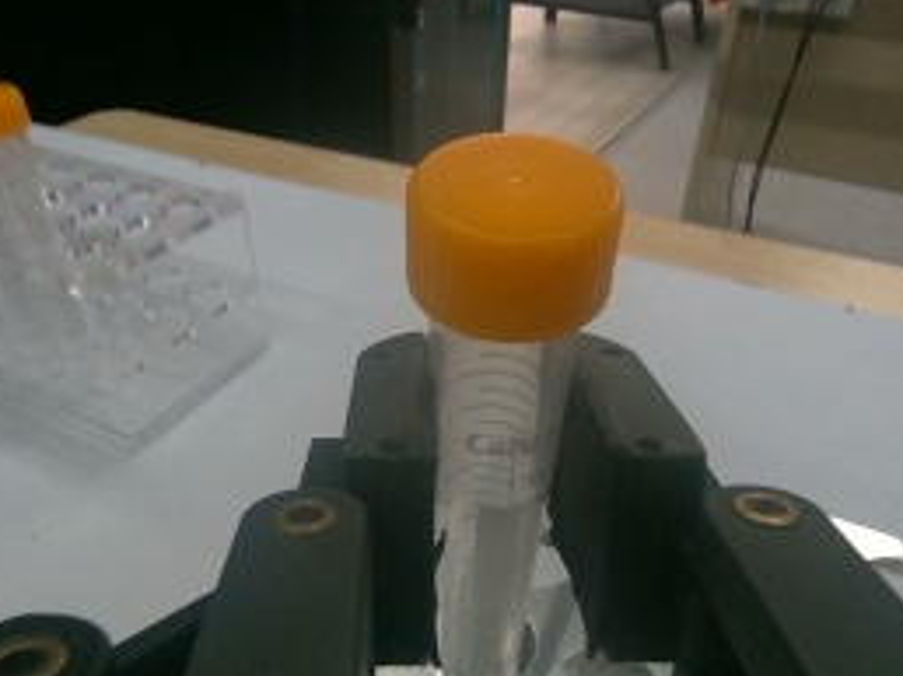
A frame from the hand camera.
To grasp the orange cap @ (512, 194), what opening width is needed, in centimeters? 2 centimeters
